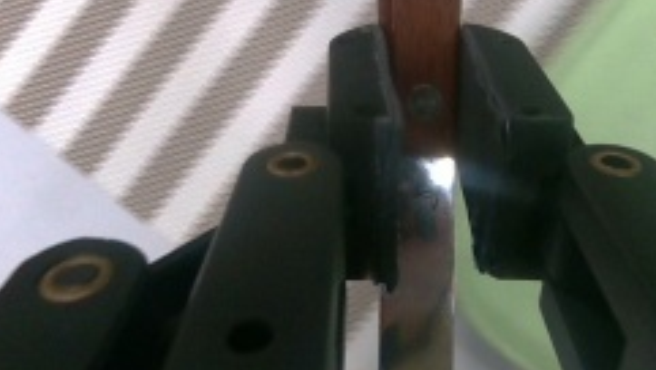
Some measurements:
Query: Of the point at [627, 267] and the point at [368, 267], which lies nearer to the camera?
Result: the point at [627, 267]
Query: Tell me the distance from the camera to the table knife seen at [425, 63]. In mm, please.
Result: 98 mm
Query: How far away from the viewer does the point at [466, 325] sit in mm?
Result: 171 mm
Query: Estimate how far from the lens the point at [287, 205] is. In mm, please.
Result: 73 mm
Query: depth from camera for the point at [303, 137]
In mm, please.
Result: 95 mm
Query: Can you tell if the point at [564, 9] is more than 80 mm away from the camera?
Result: yes
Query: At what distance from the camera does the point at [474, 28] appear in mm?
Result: 100 mm
